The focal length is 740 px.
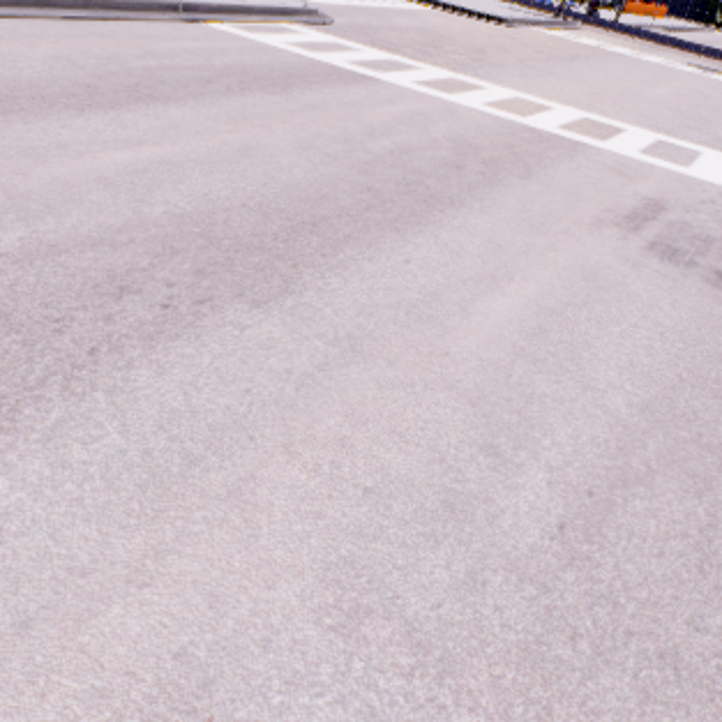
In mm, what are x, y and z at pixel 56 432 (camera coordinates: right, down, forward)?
(-1335, 314, 3489)

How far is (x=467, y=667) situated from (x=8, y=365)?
2.66 meters

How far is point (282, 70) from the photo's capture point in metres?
11.7

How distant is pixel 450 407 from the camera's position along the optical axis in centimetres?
414

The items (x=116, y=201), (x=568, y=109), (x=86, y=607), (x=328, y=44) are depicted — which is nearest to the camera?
(x=86, y=607)

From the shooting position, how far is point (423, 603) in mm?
2910

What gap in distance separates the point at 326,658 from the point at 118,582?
31.9 inches

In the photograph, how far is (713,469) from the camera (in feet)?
13.1

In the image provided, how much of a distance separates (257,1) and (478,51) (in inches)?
227

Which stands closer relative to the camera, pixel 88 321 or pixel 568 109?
pixel 88 321

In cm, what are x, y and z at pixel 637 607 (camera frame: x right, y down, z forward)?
(118, 104, 303)

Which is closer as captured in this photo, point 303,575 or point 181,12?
point 303,575

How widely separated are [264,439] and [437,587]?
1147 millimetres

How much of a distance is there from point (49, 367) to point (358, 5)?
72.8 ft

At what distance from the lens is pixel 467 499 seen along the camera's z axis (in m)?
3.48

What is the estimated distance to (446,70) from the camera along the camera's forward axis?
14.9 m

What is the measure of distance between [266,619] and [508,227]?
5123 mm

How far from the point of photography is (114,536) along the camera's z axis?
3009mm

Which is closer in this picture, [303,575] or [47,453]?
[303,575]

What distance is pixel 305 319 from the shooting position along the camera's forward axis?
476 cm

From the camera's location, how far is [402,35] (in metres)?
18.5

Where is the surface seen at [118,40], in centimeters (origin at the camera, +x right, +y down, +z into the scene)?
(-353, -478, 1131)

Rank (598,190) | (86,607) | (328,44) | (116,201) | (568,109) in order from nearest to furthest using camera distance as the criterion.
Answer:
1. (86,607)
2. (116,201)
3. (598,190)
4. (568,109)
5. (328,44)
